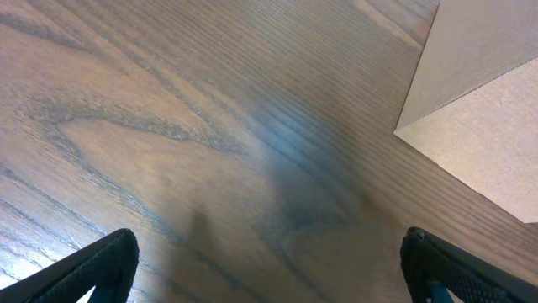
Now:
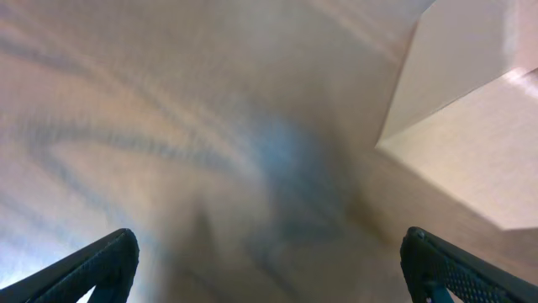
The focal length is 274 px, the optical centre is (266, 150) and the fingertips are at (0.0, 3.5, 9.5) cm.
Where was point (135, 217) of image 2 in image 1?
[149, 200]
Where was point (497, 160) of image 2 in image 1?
[523, 149]
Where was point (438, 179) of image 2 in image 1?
[458, 169]
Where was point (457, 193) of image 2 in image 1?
[478, 183]
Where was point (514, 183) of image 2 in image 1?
out of view
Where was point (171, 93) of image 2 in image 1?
[184, 75]
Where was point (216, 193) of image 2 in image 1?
[229, 177]
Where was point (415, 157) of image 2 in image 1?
[435, 146]
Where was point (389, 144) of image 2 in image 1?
[408, 131]
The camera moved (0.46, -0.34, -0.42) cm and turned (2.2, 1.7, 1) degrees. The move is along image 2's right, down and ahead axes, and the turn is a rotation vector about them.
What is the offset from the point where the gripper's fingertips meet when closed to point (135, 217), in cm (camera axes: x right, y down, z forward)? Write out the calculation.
Match in image 1: (149, 200)
Lens distortion: small
With the camera's turn undone = (149, 200) rotated by (-2.2, -1.7, -1) degrees = (139, 214)
Shift in x = 139 − 135 = 4 px, too small to triangulate
Depth by eye ≈ 15.3 cm
Right of the camera = (x − centre x) × depth ÷ focal length = (135 − 266) × 15.3 ÷ 274 = -7.3 cm
Down from the camera = (y − centre y) × depth ÷ focal length = (217 − 150) × 15.3 ÷ 274 = 3.7 cm
From the fingertips = (right, down, depth) − fingertips = (-7.3, 3.7, 15.3) − (0.0, 3.5, 9.5) = (-7.3, 0.2, 5.8) cm
Between the fingers? no
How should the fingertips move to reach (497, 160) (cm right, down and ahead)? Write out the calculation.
Match in image 1: (523, 149)
Lens distortion: small, but the parallax is too slight for a reliable depth
Depth by eye ≈ 17.4 cm
Right of the camera ≈ 14.9 cm
Down from the camera ≈ 0.6 cm
From the fingertips = (right, down, depth) − fingertips = (14.9, 0.6, 17.4) − (0.0, 3.5, 9.5) = (14.9, -2.9, 7.9) cm
Between the fingers? no
